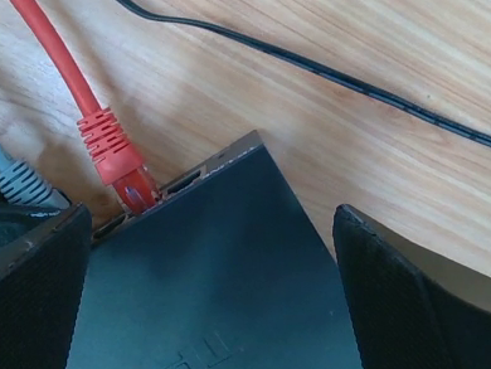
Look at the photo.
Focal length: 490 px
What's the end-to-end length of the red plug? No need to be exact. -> 0.03 m.
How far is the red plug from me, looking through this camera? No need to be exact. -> 0.15 m.
